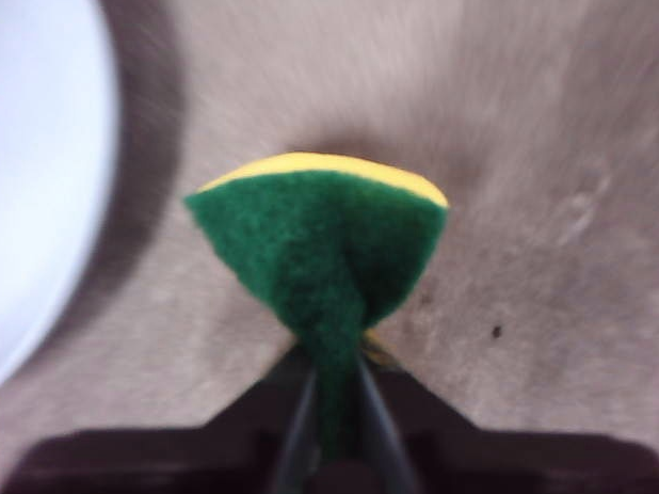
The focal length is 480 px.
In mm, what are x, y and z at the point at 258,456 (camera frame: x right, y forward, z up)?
(-9, 64, -28)

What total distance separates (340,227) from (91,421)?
0.115m

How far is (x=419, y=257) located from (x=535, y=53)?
0.079m

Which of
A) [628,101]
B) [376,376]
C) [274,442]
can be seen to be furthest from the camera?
[628,101]

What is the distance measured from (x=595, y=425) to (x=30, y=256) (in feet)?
0.624

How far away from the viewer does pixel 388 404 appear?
0.088 metres

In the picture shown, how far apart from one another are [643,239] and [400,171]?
7.8 cm

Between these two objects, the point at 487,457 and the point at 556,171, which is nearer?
the point at 487,457

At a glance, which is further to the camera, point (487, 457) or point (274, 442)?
point (274, 442)

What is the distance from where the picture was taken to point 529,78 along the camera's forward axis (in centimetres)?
15.1

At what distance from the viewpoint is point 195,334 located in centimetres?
16.3

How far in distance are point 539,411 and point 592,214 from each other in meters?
0.064

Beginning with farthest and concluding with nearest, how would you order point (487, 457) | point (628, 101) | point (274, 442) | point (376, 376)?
point (628, 101) > point (376, 376) > point (274, 442) > point (487, 457)

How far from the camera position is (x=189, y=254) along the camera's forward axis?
16.3cm

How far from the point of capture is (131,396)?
16.5 cm

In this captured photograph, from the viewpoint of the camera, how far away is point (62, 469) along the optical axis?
53 millimetres

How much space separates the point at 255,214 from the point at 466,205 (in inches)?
2.64

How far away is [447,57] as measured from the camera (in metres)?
0.153

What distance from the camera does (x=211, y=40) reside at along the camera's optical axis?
161mm

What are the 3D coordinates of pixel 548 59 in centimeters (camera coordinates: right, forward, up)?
(6.9, 15.0, 5.9)

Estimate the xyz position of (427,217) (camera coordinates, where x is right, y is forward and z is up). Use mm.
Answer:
(26, 129, 8)

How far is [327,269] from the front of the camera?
12.0 cm

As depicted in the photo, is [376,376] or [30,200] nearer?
[376,376]
